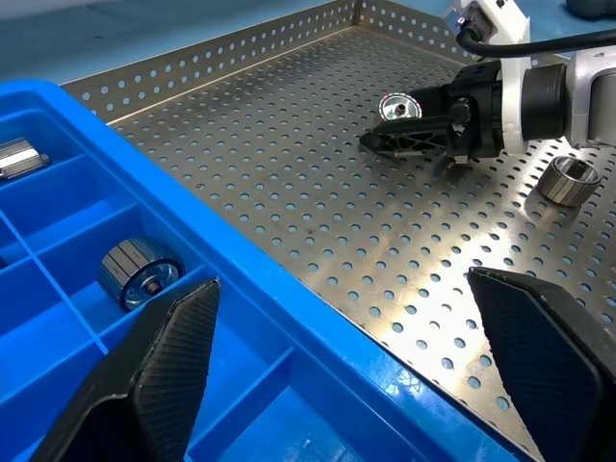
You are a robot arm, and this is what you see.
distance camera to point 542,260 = 10.5 inches
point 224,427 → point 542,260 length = 9.5 inches
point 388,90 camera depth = 16.0 inches
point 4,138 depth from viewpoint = 9.1 inches
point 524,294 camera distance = 3.1 inches
